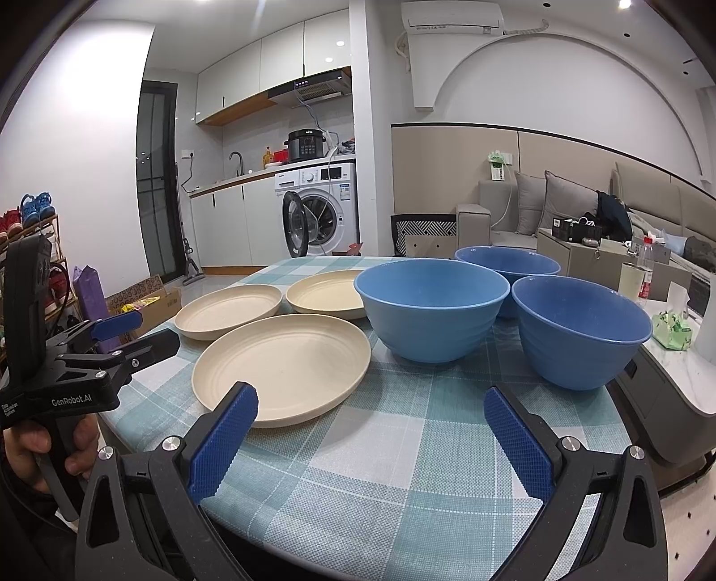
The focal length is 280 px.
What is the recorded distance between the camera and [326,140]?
1.84m

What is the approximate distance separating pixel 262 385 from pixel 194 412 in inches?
3.25

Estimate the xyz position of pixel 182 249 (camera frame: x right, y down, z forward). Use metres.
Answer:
(-1.875, -0.594, 2.212)

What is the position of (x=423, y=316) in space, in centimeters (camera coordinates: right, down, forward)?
(4.3, 0.6, 22.4)

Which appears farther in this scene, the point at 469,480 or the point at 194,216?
the point at 194,216

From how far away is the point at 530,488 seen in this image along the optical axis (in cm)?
6.3

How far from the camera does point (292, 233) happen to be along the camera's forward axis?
1859 millimetres

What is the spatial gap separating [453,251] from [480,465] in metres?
2.19

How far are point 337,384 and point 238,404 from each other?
178 millimetres

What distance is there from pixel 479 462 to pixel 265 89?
2.71 metres

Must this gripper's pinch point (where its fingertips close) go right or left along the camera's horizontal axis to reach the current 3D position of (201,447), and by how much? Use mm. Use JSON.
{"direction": "left", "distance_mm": 53}

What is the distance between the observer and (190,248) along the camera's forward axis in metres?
2.29

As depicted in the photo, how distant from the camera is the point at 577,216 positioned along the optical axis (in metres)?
1.30

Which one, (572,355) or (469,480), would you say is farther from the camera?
(572,355)

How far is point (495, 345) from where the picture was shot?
0.32m

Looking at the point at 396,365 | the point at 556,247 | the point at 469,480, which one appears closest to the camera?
the point at 469,480

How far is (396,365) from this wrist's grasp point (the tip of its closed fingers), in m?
0.17

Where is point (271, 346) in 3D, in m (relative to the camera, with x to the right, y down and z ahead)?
(-0.126, 0.047, 0.331)

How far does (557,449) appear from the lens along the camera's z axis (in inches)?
2.42

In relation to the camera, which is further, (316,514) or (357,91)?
(357,91)

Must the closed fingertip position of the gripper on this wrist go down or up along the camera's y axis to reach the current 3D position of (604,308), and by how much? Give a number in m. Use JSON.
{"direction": "up", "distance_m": 0.037}

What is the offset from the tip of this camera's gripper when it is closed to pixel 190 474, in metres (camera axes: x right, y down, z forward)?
(-0.053, 0.011, -0.073)

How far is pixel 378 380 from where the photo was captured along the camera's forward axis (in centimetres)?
27.6

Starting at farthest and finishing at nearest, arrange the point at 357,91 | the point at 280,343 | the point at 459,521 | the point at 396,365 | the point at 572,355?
the point at 357,91, the point at 280,343, the point at 396,365, the point at 572,355, the point at 459,521

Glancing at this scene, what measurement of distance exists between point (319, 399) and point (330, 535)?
13.4 centimetres

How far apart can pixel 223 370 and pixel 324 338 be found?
13.4 centimetres

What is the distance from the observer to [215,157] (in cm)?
235.0
